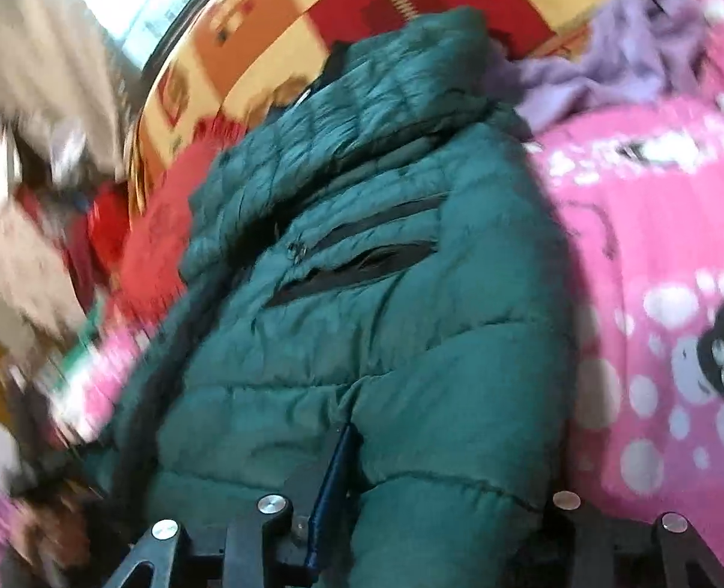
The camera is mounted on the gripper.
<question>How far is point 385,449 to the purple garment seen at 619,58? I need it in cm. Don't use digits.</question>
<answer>forty-one centimetres</answer>
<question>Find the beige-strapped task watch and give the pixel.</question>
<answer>not in this picture</answer>
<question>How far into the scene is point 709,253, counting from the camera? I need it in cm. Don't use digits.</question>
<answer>eight centimetres</answer>
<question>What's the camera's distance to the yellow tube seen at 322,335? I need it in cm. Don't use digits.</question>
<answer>not in view</answer>
